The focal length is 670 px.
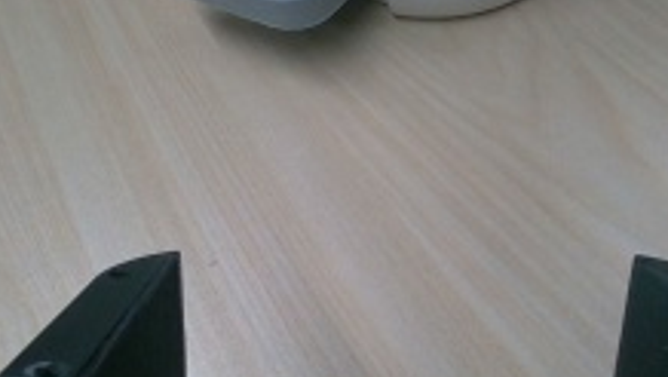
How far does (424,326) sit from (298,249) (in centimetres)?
4.1

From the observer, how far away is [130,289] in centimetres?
8.6

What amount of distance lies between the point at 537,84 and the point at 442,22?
0.040 m

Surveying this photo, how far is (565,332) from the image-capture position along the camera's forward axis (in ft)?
0.504

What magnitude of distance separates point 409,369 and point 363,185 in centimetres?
5.6

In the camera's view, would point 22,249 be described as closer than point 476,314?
No

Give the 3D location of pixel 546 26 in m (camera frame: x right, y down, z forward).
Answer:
(0.066, -0.050, 0.210)

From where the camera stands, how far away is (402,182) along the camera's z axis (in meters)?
0.187

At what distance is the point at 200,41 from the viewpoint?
236 mm

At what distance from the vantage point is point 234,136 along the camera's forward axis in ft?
0.682

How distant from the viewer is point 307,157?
0.649 feet

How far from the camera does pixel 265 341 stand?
0.166m

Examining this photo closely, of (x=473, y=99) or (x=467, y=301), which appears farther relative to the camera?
(x=473, y=99)

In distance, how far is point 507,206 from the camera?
17.6 cm

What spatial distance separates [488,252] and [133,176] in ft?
0.359

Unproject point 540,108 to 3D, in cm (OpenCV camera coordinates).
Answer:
(5.9, -2.2, 19.3)

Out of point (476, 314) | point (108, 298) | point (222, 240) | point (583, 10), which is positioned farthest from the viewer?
point (583, 10)

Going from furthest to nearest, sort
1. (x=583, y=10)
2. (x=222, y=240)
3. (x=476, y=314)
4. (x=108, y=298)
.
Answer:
(x=583, y=10), (x=222, y=240), (x=476, y=314), (x=108, y=298)

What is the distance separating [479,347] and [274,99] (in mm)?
103

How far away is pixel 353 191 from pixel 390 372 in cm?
5.4

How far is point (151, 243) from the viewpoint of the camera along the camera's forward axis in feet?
0.624

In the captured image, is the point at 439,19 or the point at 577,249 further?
the point at 439,19

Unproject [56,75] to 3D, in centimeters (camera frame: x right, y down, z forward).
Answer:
(-9.8, -4.0, 24.0)
